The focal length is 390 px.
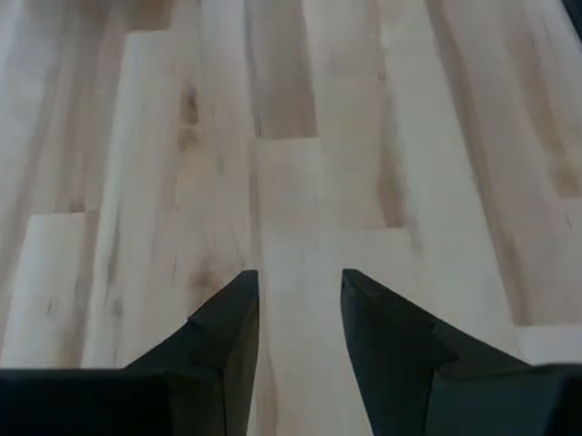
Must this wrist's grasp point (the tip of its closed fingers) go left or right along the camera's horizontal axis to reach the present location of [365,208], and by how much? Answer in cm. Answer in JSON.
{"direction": "right", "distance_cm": 3.8}

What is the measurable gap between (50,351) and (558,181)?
294mm

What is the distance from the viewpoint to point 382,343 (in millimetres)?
77

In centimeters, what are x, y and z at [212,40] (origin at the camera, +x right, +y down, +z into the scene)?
(-5.6, -12.6, 27.7)

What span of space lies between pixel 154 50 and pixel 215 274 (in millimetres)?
172

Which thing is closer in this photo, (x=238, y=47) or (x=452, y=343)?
(x=452, y=343)

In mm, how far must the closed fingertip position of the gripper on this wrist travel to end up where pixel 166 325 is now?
118

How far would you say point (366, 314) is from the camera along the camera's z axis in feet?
0.279

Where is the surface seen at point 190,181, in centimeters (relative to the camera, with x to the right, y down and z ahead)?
(-6.0, -2.2, 23.2)

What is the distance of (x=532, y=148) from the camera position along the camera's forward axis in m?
0.241

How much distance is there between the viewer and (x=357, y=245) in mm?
217

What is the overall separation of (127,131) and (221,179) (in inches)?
2.85

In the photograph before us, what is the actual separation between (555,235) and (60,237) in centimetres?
27.7

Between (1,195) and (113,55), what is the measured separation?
12.2cm

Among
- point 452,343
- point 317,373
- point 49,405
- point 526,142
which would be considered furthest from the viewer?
point 526,142

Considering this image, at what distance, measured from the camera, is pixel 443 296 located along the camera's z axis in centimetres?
20.6

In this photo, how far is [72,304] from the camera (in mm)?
203

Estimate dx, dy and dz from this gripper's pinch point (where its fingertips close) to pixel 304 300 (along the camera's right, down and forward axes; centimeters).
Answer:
(0.3, 2.3, 9.5)

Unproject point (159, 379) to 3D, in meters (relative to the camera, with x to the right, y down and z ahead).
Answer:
(-0.012, 0.014, 0.034)

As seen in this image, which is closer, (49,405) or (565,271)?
(49,405)

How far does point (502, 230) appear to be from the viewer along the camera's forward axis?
0.724ft

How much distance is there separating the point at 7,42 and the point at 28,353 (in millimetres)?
228

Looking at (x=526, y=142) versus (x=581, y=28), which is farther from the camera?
(x=581, y=28)

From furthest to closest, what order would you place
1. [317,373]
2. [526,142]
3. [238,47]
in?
[238,47]
[526,142]
[317,373]

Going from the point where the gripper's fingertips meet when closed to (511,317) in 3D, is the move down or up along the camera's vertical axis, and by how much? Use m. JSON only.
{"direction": "down", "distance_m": 0.030}

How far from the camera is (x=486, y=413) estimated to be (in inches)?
1.90

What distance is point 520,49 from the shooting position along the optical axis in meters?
0.272
